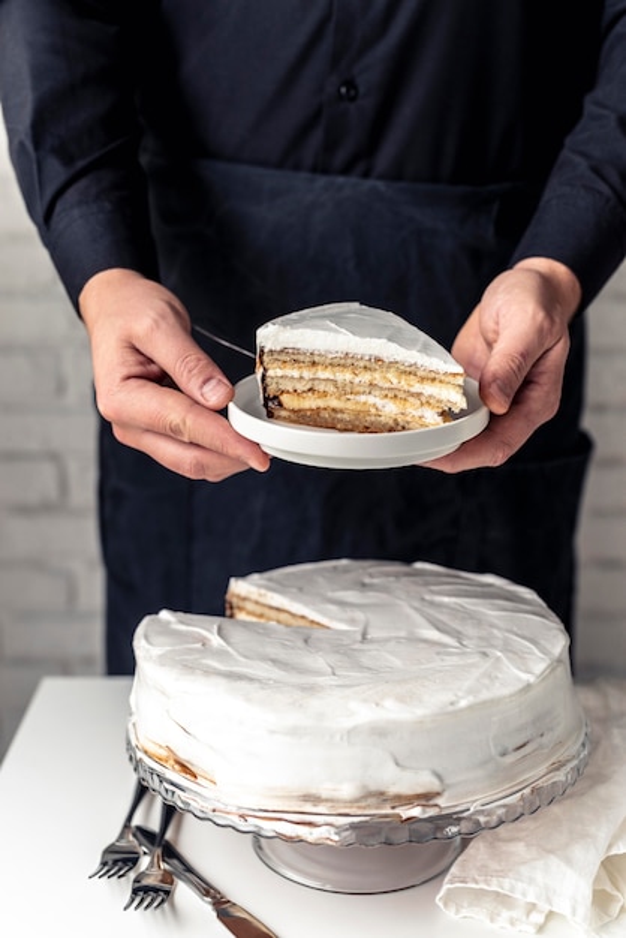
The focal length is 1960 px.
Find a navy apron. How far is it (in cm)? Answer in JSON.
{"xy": [312, 508], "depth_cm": 162.1}
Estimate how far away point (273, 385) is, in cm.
139.7
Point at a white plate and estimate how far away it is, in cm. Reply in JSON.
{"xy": [351, 444], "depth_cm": 124.8}
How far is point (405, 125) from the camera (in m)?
1.54
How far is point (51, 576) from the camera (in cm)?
210.0
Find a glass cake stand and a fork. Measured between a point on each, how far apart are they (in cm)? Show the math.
Glass cake stand: pixel (361, 835), depth ~ 117.0 cm
Fork: pixel (155, 871), depth ~ 123.7 cm
Gap across the image ~ 13.3 cm
Depth gap = 123.7 - 117.0 = 6.7 cm
Total distance = sqrt(gap across the image**2 + depth gap**2) = sqrt(13.3**2 + 6.7**2) = 14.9 cm
